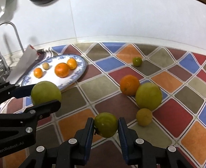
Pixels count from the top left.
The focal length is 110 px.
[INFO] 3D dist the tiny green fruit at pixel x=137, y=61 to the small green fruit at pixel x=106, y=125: 9 in
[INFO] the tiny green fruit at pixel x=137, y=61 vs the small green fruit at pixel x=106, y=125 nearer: The small green fruit
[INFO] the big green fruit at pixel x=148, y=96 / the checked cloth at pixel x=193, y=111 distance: 5 in
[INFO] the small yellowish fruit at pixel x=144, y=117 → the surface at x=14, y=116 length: 7 in
